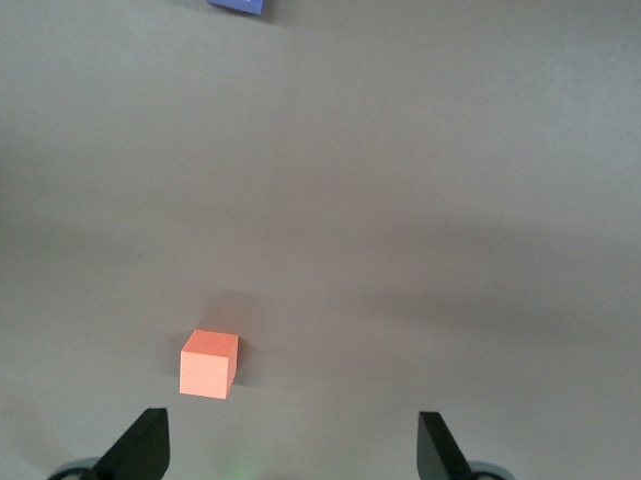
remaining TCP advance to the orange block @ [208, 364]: 36 centimeters
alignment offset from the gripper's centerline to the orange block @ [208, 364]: left by 13 centimeters, down by 11 centimeters
